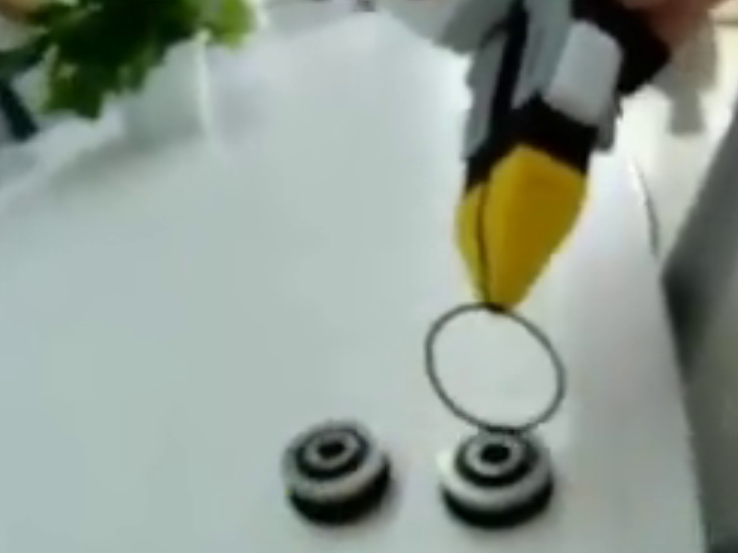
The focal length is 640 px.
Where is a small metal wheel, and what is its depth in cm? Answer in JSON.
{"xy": [334, 466], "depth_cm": 23.7}
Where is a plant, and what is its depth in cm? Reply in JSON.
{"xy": [113, 16], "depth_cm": 69.6}
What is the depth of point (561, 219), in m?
0.20
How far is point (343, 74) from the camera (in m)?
0.99
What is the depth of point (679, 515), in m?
0.21
